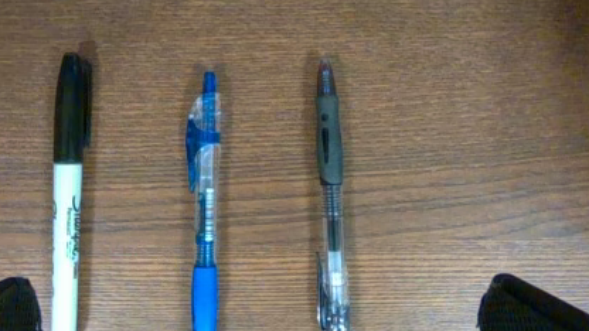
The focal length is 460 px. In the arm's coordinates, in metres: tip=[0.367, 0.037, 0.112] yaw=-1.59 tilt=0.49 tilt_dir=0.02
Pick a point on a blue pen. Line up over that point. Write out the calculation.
Blue pen: pixel (203, 125)
Where the gripper would land: (268, 220)
Error right in the image ≈ -0.030 m
Error up in the image ≈ 0.043 m
Image right, in the arm's axes = (cos(yaw), sin(yaw)) = (cos(-1.59), sin(-1.59)) = (-0.019, -1.000)
Image up, in the arm's axes = (-sin(yaw), cos(yaw)) = (1.000, -0.019)
Move = error right · image right + error up · image up = -0.030 · (-0.019, -1.000) + 0.043 · (1.000, -0.019) = (0.044, 0.029) m
Goal = tip + move = (0.367, 0.037) + (0.044, 0.029) = (0.411, 0.066) m
Distance to move = √(0.044² + 0.029²) = 0.053 m
Lined up to begin with (within 0.02 m)? 0.053 ≥ 0.02, so no
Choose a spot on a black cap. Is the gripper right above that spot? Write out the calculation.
Black cap: pixel (74, 81)
Where the gripper would land: (268, 220)
Error right in the image ≈ -0.088 m
Error up in the image ≈ 0.062 m
Image right, in the arm's axes = (cos(yaw), sin(yaw)) = (cos(-1.59), sin(-1.59)) = (-0.019, -1.000)
Image up, in the arm's axes = (-sin(yaw), cos(yaw)) = (1.000, -0.019)
Move = error right · image right + error up · image up = -0.088 · (-0.019, -1.000) + 0.062 · (1.000, -0.019) = (0.064, 0.087) m
Goal = tip + move = (0.367, 0.037) + (0.064, 0.087) = (0.431, 0.124) m
Distance to move = √(0.064² + 0.087²) = 0.108 m
Lined up (within 0.02 m)? 0.108 ≥ 0.02, so no
